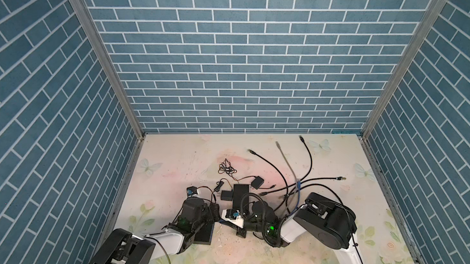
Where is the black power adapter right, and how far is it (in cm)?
(258, 181), 103.6 cm
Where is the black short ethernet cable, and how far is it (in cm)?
(250, 151), 115.9 cm
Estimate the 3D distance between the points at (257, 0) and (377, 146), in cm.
87.9
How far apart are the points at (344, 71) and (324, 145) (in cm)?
36.7
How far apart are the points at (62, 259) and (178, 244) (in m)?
0.400
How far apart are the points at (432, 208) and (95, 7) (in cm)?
137.7
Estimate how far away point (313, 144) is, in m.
1.206
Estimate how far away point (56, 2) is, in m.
0.731
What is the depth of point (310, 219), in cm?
56.8
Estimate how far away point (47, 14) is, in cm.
68.7
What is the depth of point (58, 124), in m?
0.720
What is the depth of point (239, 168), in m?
1.100
